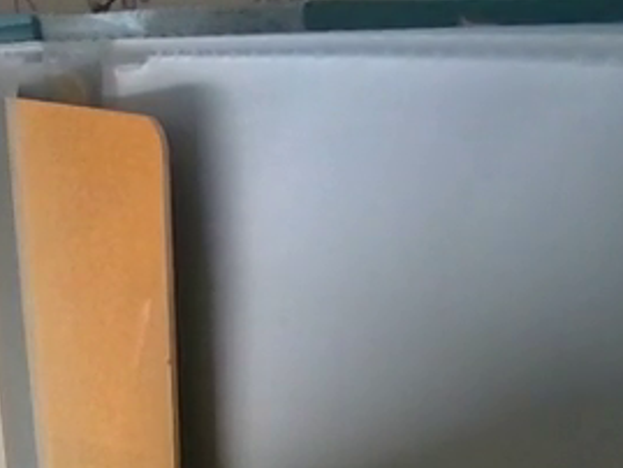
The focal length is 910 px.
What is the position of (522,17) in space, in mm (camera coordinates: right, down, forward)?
(15, -16, 70)

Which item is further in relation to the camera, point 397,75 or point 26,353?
point 26,353

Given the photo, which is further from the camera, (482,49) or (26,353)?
(26,353)

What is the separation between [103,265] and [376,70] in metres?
0.036

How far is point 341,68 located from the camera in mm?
75

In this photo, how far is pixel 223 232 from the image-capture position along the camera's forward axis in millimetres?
87

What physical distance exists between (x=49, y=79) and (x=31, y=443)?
0.149ft

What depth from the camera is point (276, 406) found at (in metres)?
0.085

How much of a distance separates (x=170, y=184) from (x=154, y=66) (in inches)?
0.47

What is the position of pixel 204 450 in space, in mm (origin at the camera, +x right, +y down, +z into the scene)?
(-11, 23, 93)

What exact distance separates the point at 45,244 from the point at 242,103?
0.031 m

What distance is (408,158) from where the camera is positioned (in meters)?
0.071

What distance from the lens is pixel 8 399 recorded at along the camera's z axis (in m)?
0.113

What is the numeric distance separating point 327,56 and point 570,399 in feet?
0.107

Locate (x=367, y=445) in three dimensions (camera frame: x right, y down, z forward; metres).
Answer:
(0.005, 0.018, 0.078)

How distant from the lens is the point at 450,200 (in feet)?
0.227

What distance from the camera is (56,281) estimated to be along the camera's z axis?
3.87 inches

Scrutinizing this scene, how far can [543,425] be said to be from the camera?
0.219 feet

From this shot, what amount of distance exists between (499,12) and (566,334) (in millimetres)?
24

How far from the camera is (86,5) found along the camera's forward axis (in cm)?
10.7
